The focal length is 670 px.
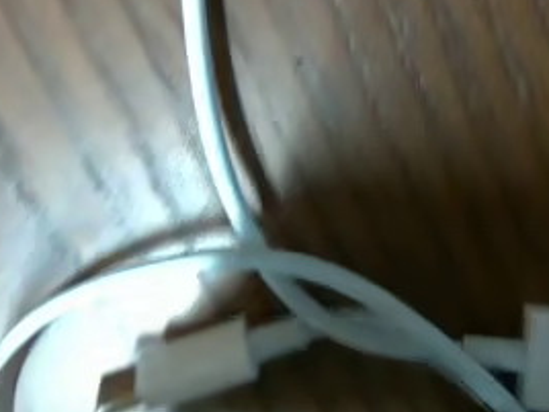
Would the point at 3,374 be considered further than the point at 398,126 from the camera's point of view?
Yes

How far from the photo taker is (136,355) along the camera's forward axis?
104 millimetres

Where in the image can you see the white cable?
(226, 167)

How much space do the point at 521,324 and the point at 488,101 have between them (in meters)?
0.031

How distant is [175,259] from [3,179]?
29 mm

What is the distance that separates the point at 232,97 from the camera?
0.297 feet

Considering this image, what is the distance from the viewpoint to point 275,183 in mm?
92

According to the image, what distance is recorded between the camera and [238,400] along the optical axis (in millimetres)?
103

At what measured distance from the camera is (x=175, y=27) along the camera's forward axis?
0.090m

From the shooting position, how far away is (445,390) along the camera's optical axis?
96mm

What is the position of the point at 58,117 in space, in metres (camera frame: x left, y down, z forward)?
(0.031, -0.012, 0.096)

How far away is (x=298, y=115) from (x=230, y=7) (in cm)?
1.6

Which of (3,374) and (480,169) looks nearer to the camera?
(480,169)

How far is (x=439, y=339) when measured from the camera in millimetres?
90

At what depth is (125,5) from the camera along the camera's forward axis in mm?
90

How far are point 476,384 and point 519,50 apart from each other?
0.045 metres

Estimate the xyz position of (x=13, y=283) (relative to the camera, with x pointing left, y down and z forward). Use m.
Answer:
(0.041, 0.012, 0.105)

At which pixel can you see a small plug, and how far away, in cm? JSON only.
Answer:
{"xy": [191, 363], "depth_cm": 10.1}
